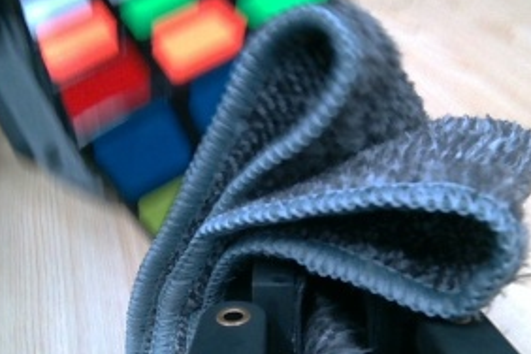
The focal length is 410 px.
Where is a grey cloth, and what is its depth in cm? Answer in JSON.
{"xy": [360, 189], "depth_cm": 6.8}
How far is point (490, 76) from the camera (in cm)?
30.5
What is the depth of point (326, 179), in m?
0.08
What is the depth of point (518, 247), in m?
0.06
